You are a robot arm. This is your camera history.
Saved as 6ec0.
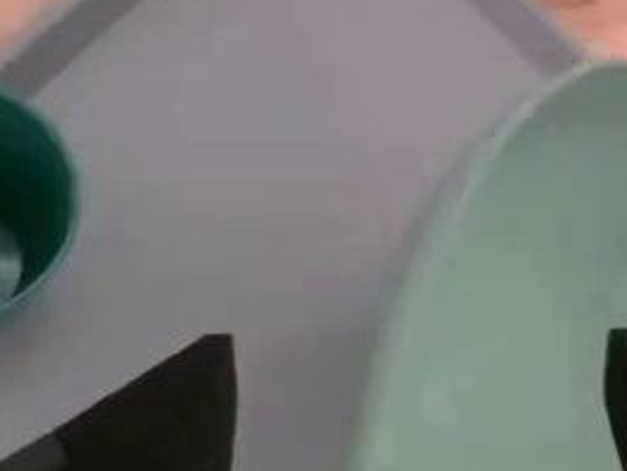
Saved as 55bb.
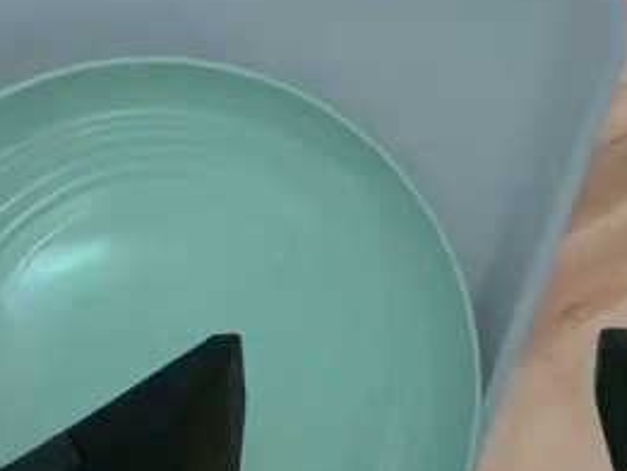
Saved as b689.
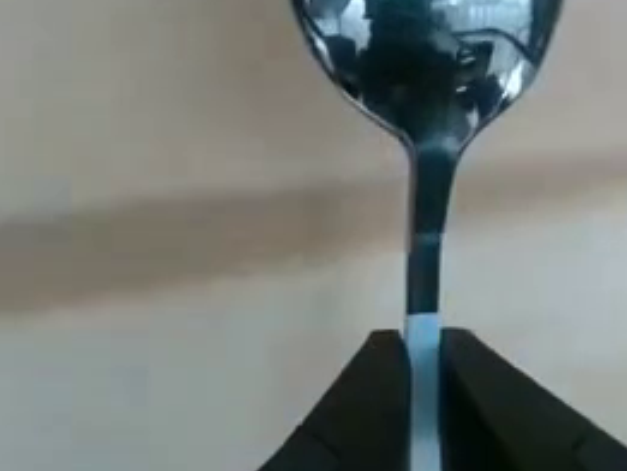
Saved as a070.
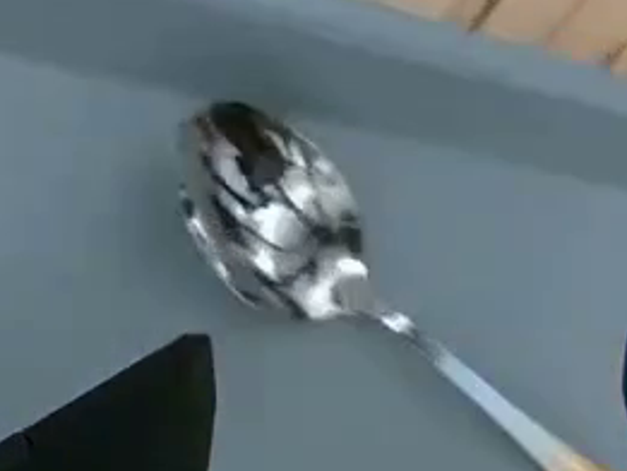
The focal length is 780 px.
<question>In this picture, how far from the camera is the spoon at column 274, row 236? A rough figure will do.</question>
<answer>Approximately 0.14 m</answer>
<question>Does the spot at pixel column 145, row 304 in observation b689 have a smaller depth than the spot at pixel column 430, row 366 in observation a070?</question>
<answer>Yes</answer>
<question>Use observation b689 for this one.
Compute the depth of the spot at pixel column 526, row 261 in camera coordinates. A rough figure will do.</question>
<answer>Approximately 0.16 m</answer>
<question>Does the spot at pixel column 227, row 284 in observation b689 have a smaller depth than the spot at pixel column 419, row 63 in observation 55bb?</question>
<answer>Yes</answer>
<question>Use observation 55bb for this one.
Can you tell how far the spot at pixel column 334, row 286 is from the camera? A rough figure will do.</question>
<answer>Approximately 0.36 m</answer>
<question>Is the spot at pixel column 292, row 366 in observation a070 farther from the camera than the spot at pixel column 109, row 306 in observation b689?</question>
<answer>Yes</answer>
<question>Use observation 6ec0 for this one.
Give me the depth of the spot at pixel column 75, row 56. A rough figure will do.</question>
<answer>Approximately 0.37 m</answer>
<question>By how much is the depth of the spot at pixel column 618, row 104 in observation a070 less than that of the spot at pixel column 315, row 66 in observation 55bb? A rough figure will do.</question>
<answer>0.20 m</answer>
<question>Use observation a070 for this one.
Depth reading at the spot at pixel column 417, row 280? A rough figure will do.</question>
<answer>Approximately 0.18 m</answer>
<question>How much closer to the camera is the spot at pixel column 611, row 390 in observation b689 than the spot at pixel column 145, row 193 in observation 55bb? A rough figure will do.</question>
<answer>0.17 m</answer>
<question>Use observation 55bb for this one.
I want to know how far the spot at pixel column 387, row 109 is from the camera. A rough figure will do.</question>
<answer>Approximately 0.39 m</answer>
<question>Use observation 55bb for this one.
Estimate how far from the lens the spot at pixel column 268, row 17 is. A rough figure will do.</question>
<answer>Approximately 0.37 m</answer>
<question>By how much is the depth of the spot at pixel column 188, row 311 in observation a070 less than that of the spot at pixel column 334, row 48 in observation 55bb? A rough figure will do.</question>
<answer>0.22 m</answer>
